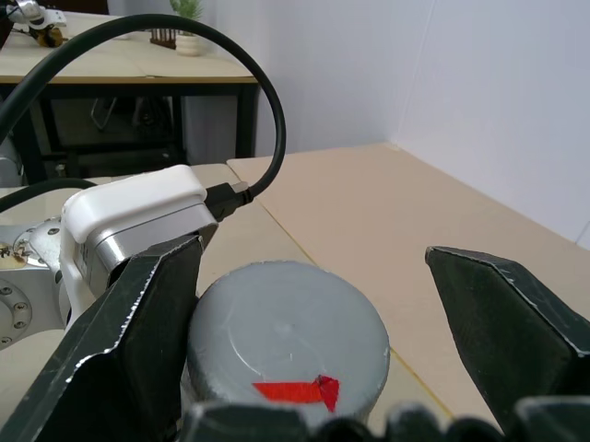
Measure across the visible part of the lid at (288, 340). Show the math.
Physical size ≈ 4.5 cm
Edge pixels: (191, 322), (390, 359)
Size in the image = √((390 − 191)² + (359 − 322)²) = 202 px
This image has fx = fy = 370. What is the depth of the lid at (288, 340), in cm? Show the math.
Depth = focal length × physical size / size in the image = 370 × 4.5 / 202 = 8.2 cm
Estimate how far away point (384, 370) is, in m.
0.077
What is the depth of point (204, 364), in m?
0.073
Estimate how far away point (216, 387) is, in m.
0.070
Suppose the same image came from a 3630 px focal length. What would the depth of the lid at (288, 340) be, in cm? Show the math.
Depth = focal length × physical size / size in the image = 3630 × 4.5 / 202 = 80.9 cm
